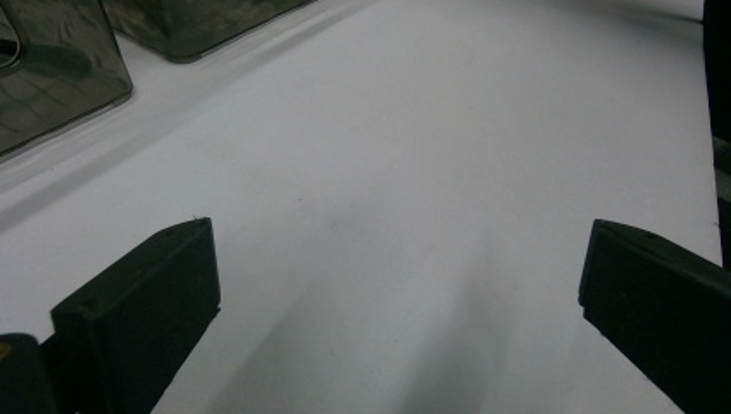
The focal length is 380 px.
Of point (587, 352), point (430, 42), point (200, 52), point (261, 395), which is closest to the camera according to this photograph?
point (261, 395)

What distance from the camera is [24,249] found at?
0.123 meters

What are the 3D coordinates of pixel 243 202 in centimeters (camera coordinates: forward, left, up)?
(14.8, 4.8, 0.2)

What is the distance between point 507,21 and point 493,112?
130mm

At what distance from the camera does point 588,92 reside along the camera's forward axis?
0.785 ft

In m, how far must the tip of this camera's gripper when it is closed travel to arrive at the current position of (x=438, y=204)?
0.053

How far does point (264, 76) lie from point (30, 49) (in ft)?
0.314

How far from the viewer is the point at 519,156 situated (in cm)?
18.9

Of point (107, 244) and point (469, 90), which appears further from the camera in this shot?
point (469, 90)

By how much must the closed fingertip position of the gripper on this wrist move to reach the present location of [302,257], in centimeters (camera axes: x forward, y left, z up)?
(2.2, 3.2, -1.1)

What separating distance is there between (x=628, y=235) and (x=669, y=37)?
35.0 centimetres

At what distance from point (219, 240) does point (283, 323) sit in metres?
0.040

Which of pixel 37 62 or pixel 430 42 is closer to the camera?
pixel 37 62

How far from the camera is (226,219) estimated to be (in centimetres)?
14.2

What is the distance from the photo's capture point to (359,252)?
140 millimetres

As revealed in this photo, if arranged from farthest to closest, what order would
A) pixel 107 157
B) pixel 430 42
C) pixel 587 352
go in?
pixel 430 42 > pixel 107 157 > pixel 587 352

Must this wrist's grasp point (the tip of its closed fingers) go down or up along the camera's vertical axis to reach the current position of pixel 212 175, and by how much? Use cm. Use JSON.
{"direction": "up", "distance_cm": 2.1}

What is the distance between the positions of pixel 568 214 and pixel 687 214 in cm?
6.4

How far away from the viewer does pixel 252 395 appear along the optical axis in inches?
4.16

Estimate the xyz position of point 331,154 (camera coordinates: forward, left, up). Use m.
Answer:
(0.171, 0.015, 0.024)

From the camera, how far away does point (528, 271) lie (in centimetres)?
14.5

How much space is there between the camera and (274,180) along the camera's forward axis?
0.157m

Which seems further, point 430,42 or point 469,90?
point 430,42

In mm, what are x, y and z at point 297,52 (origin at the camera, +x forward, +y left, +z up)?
(220, 40, 91)

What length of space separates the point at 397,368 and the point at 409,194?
0.073m

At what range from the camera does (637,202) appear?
0.587ft

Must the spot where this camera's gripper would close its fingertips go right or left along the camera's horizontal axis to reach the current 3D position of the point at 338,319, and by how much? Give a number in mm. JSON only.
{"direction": "left", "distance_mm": 18}
